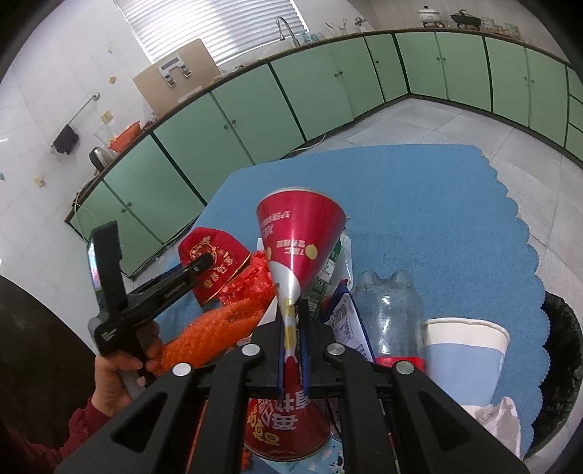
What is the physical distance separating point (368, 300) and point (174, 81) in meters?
1.735

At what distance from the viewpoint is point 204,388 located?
0.204 feet

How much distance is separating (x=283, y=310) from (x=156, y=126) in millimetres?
1483

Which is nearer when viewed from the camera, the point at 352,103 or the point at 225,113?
the point at 225,113

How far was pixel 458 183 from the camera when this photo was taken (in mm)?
235

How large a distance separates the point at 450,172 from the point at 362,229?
0.566ft

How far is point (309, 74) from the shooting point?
1.255 metres

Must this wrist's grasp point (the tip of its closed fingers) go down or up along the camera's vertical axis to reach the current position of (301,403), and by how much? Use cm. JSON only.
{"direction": "down", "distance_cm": 3.0}

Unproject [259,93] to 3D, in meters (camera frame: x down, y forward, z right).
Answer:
(-1.032, 1.223, -0.221)

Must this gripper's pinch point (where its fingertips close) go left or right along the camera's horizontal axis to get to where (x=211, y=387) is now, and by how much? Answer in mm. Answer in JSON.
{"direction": "left", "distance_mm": 26}

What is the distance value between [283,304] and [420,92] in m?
2.546

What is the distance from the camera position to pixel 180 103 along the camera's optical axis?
1.165m

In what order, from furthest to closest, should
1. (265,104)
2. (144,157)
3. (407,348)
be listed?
(265,104), (144,157), (407,348)

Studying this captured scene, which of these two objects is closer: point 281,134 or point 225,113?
point 225,113

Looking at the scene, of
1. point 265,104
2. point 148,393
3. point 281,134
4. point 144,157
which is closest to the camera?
point 148,393

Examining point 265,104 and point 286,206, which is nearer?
point 286,206

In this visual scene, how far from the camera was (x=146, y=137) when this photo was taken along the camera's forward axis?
104.0 centimetres

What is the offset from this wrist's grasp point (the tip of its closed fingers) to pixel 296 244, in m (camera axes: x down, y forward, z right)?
(-0.039, -0.016, 0.001)

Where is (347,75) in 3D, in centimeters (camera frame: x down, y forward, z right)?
(-139.6, 136.3, 44.7)

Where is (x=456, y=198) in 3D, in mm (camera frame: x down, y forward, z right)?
(-63, 224, 209)

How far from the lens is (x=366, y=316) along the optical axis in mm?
141

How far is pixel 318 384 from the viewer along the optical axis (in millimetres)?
65

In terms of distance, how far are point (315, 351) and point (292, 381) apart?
17 mm

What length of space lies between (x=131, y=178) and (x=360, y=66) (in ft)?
6.385

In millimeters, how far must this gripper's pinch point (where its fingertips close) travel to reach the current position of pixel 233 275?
125

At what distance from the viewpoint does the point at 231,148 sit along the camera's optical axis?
4.513 feet

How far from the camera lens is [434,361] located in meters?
0.116
